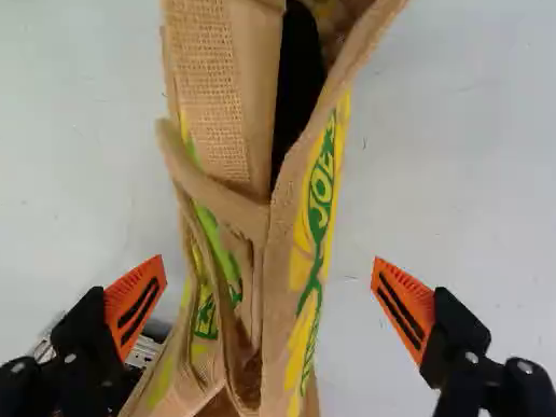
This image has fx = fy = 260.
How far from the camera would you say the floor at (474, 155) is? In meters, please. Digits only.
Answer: 0.406
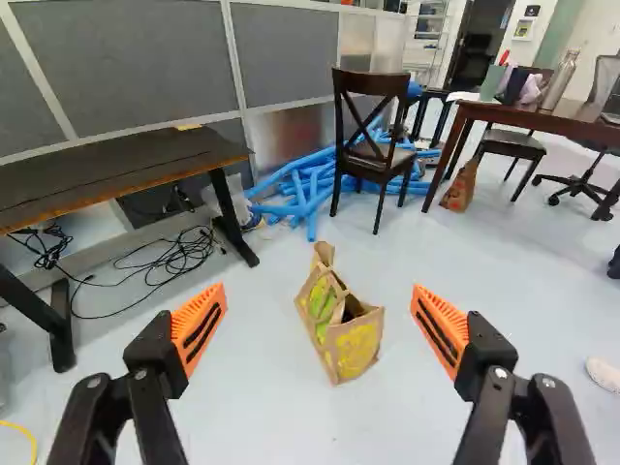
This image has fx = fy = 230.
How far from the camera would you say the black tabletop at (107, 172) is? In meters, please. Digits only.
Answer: 0.802
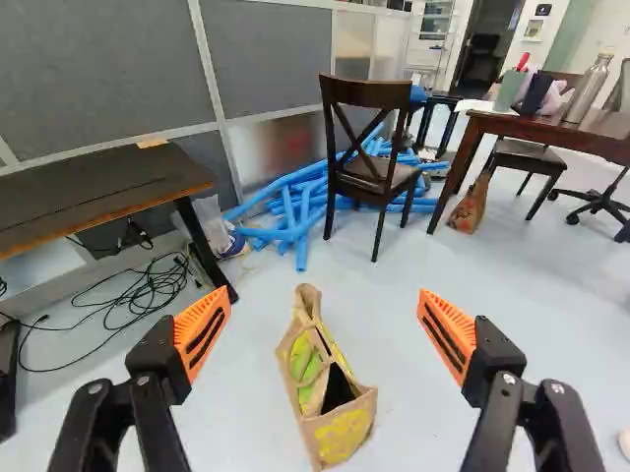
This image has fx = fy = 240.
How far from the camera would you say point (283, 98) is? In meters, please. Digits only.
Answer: 1.476
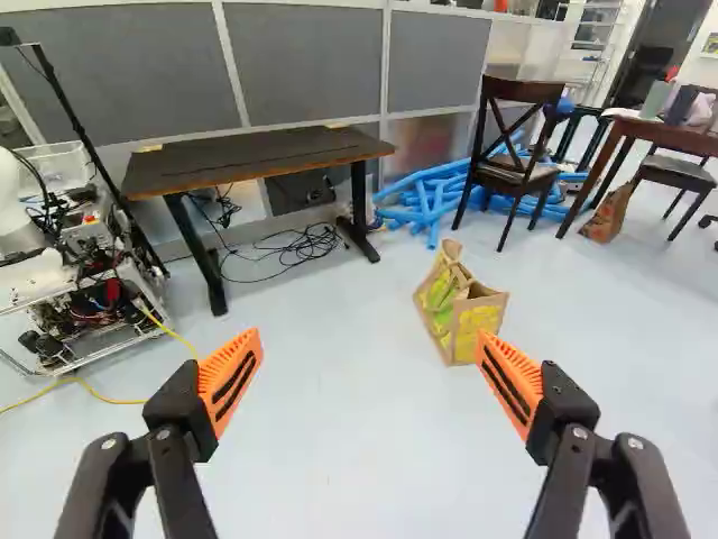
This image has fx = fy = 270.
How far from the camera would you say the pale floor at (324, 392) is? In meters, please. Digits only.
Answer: 1.039
